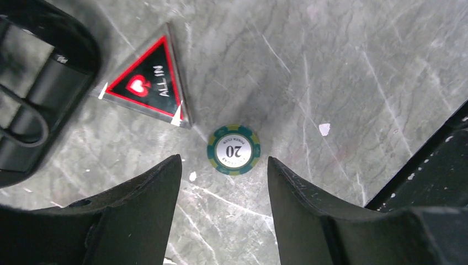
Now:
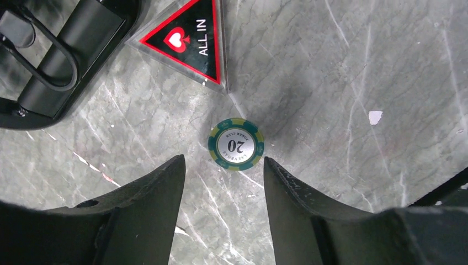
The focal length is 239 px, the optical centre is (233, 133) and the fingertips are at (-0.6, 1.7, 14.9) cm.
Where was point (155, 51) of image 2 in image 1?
[119, 98]
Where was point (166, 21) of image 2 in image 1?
[127, 71]
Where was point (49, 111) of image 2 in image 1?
[22, 167]
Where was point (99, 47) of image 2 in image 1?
[66, 101]
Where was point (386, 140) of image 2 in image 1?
[338, 147]
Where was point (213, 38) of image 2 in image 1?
[171, 80]
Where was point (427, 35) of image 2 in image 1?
[352, 56]
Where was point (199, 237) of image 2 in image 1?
[186, 264]
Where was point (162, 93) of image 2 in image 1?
[132, 134]
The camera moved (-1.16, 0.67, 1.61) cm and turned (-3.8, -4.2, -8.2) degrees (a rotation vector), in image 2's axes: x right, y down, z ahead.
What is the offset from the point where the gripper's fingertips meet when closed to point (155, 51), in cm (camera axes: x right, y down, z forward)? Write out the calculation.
Same point in image 1: (119, 98)
Lens distortion: small
With the camera's turn undone = (119, 98) rotated by (3.8, 4.2, 8.2) degrees = (145, 69)
Parallax in y = 69 - 51 = 18 px
Pixels from centre = 69 - 133 = -64 px
Depth = (focal length · move down - pixels from centre · move ahead) / parallax = (239 · 0.67 - (-64) · 1.61) / 18 = (160.13 - (-103.04)) / 18 = 263.17 / 18 = 14.6 cm
Right of the camera = (x - centre x) · depth / focal length = (155 - 233) · 14.6 / 239 = -4.8 cm
Down from the camera = (y - centre y) · depth / focal length = (51 - 133) · 14.6 / 239 = -5.0 cm
From the fingertips = (right, down, depth) - fingertips = (-4.8, -5.0, 14.6) - (-0.6, 1.7, 14.9) = (-4.2, -6.7, -0.3) cm
Between the fingers? no
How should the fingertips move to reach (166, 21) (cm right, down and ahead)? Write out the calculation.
Same point in image 1: (127, 71)
Lens distortion: small
With the camera's turn undone = (127, 71) rotated by (3.8, 4.2, 8.2) degrees = (156, 43)
Parallax in y = 43 - 21 = 22 px
Pixels from centre = 43 - 133 = -90 px
Depth = (focal length · move down - pixels from centre · move ahead) / parallax = (239 · 0.67 - (-90) · 1.61) / 22 = (160.13 - (-144.9)) / 22 = 305.03 / 22 = 13.9 cm
Right of the camera = (x - centre x) · depth / focal length = (166 - 233) · 13.9 / 239 = -3.9 cm
Down from the camera = (y - centre y) · depth / focal length = (21 - 133) · 13.9 / 239 = -6.5 cm
From the fingertips = (right, down, depth) - fingertips = (-3.9, -6.5, 13.9) - (-0.6, 1.7, 14.9) = (-3.3, -8.2, -1.0) cm
Between the fingers? no
